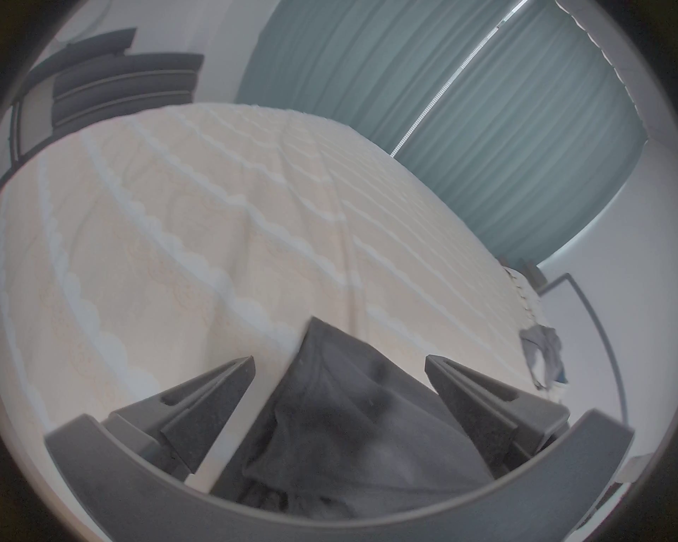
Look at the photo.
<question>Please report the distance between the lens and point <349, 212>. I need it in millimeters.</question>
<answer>256mm</answer>
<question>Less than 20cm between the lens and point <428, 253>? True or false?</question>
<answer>false</answer>
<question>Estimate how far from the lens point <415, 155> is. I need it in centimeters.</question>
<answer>122.5cm</answer>
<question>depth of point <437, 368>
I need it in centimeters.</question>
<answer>7.6cm</answer>
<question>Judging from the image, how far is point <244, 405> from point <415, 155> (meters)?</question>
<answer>1.649m</answer>
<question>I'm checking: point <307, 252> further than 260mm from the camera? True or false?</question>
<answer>false</answer>
